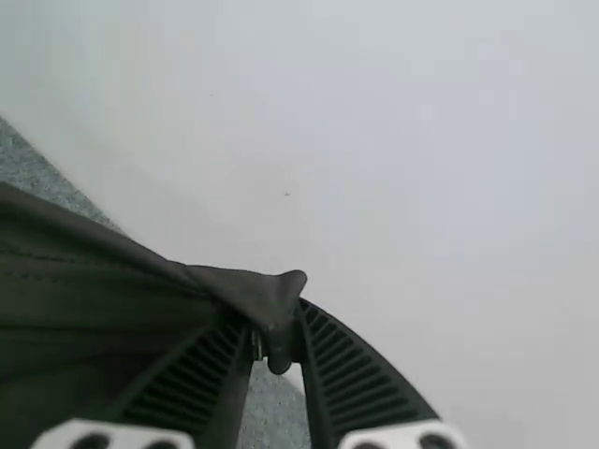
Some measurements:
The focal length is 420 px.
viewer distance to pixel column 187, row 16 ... 262 millimetres.
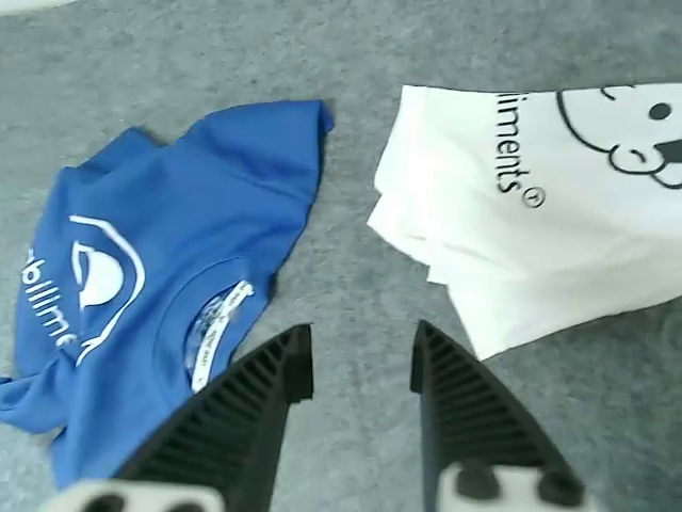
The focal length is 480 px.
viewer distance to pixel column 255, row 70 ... 322 millimetres.
